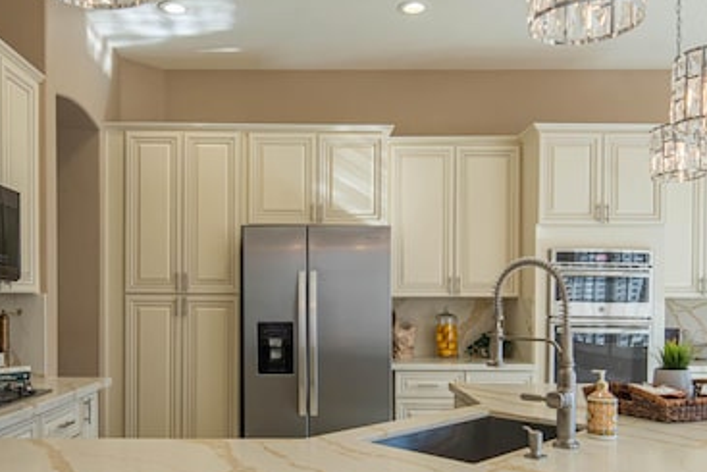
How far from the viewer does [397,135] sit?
440 cm

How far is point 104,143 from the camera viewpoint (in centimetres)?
401

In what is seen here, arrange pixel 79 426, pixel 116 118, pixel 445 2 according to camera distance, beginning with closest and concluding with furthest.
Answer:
1. pixel 79 426
2. pixel 445 2
3. pixel 116 118

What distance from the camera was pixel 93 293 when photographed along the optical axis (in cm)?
389

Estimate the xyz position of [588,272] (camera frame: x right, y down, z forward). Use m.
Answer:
(1.49, 0.23, 3.68)

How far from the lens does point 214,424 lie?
384cm

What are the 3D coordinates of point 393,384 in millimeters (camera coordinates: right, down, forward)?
(265, 957, 3786)

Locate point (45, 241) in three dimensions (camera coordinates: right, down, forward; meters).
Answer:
(-1.58, 0.04, 3.18)

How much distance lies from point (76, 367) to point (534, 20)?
363 cm

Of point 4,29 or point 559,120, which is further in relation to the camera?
point 559,120

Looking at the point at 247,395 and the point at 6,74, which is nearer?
the point at 6,74

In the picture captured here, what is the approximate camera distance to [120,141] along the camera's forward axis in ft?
13.2

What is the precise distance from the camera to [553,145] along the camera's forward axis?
12.6 feet

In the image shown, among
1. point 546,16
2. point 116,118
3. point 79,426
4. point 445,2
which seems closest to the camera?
point 546,16

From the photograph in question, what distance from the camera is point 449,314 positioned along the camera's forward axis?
429 centimetres

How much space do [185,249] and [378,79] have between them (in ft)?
6.10

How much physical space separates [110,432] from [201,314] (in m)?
0.93

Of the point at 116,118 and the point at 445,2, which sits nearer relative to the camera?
the point at 445,2

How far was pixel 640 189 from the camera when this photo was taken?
12.5 feet

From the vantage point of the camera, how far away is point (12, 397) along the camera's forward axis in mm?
2376

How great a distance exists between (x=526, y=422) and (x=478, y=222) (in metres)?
2.37

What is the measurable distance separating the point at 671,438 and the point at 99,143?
365cm

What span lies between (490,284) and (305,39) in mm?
2029
